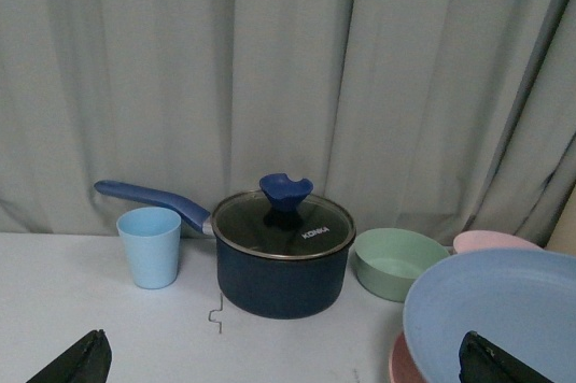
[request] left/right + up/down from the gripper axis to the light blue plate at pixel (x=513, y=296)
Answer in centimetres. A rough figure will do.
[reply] right: 28 and down: 20
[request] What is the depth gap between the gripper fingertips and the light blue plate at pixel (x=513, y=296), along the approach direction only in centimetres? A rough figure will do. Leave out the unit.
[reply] 28
